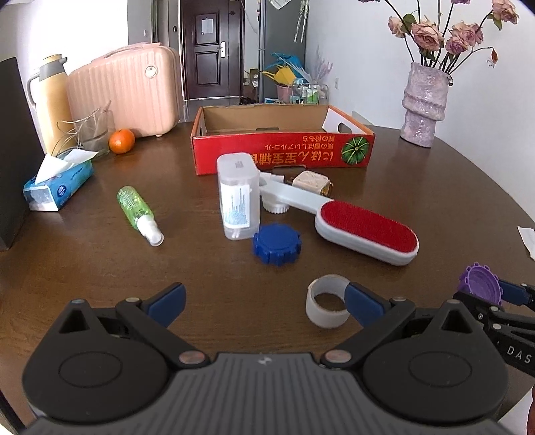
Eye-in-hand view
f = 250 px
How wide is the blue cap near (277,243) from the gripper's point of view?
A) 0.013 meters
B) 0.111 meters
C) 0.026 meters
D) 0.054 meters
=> D
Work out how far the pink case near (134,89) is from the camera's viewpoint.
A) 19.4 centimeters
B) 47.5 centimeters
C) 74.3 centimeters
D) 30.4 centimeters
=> B
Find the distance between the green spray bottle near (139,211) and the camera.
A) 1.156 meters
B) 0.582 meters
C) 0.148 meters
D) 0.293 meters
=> D
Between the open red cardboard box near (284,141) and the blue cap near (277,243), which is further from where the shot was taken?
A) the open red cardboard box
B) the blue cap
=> A
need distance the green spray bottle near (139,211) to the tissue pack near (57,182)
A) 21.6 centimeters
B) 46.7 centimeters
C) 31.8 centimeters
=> A
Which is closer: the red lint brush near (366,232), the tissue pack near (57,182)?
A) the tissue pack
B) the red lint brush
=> B
